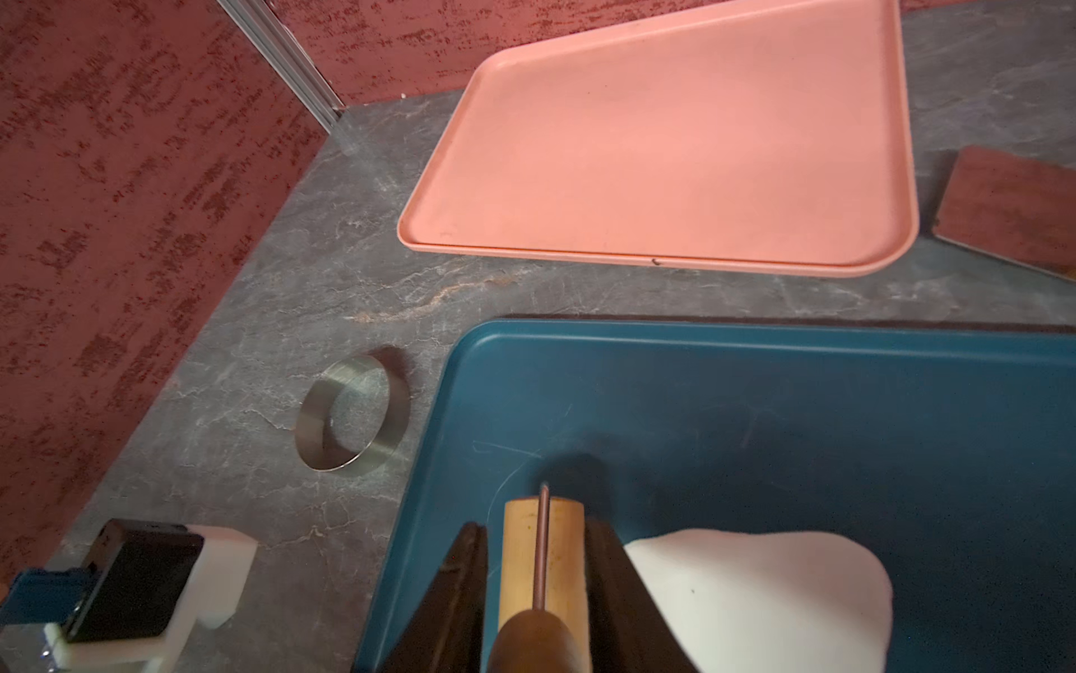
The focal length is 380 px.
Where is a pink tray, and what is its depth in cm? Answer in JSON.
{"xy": [696, 138], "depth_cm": 29.9}
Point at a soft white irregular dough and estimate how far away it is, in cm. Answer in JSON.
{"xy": [779, 601], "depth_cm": 16.1}
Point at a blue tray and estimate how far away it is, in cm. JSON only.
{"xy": [894, 438], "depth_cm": 17.7}
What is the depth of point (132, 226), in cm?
42.4
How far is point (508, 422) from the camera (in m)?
0.248
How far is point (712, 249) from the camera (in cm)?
25.4
